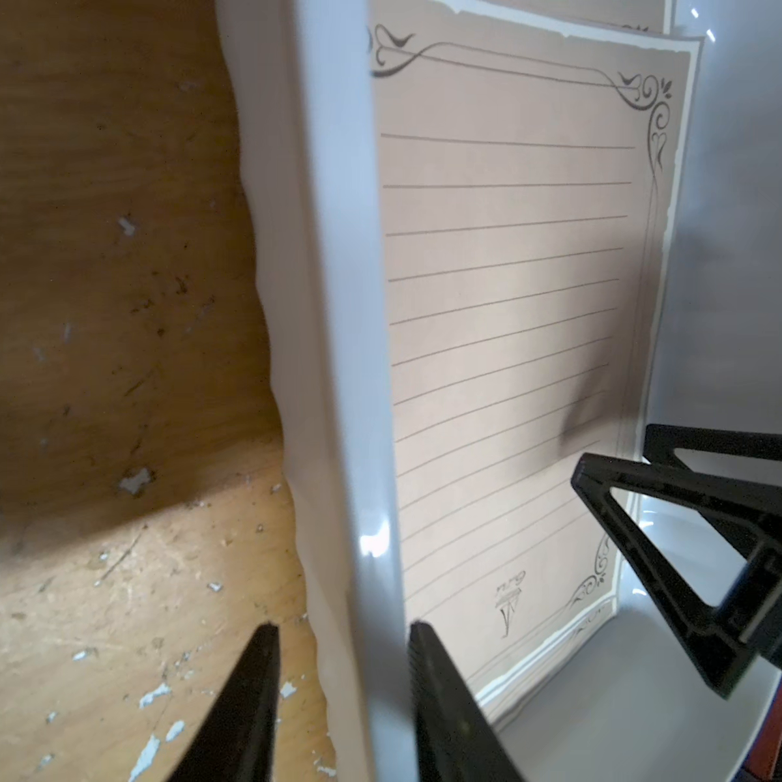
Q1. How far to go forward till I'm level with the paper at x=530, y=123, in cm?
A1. ~9.6 cm

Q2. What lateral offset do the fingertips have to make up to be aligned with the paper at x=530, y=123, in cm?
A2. right 6.1 cm

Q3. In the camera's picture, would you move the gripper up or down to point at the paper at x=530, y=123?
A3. up

